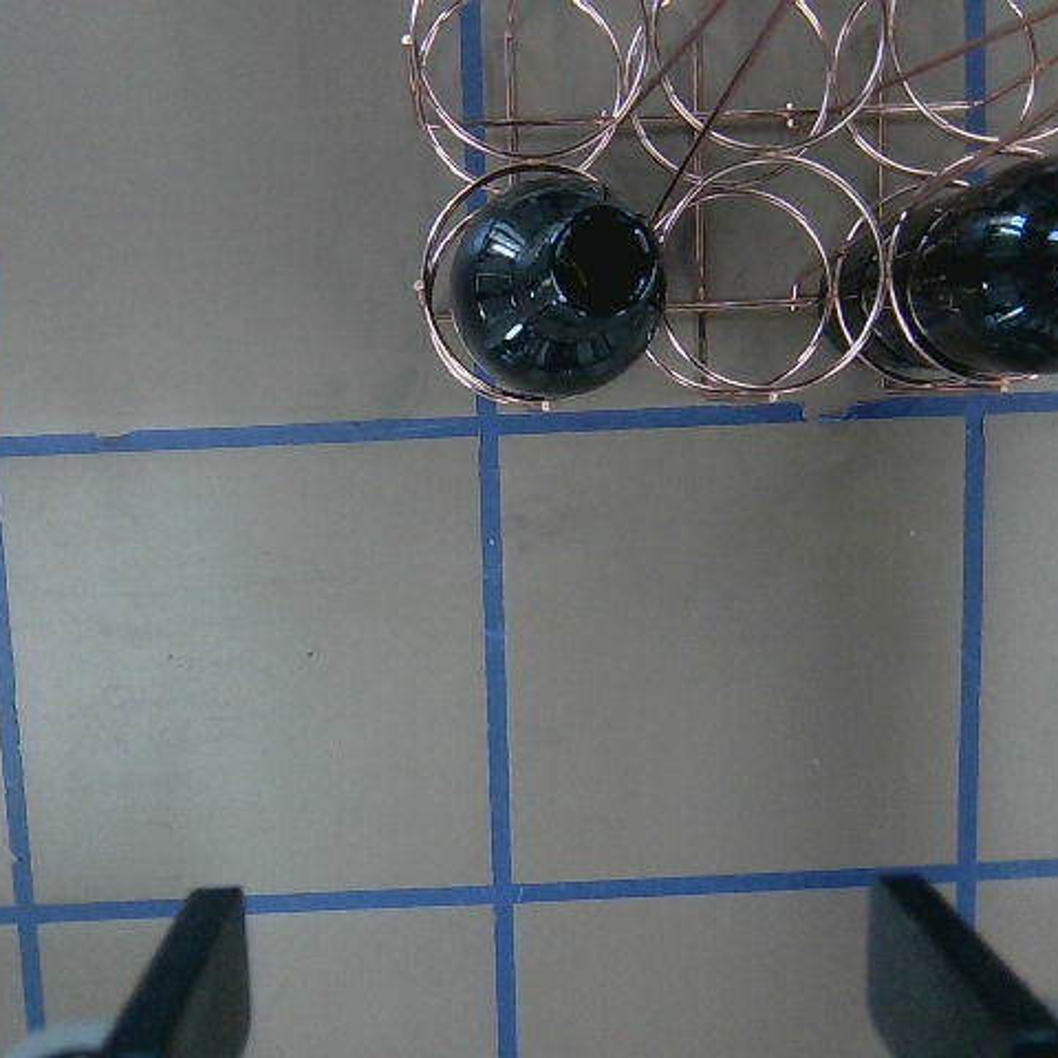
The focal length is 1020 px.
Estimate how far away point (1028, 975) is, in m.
0.529
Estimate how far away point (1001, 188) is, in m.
0.334
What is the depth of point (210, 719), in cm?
51.0
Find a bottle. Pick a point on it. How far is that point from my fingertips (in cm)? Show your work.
Where the fingertips would meet: at (551, 905), depth ≈ 16.0 cm
Bottle: at (554, 274), depth ≈ 23.7 cm
Ahead = object depth - fingertip depth = 23.7 - 16.0 = 7.7 cm
Right of the fingertips ≈ 0.6 cm
Down from the fingertips ≈ -11.8 cm
Distance = √(ahead² + right² + down²) = √(7.7² + 0.6² + (-11.8)²) = 14.1 cm
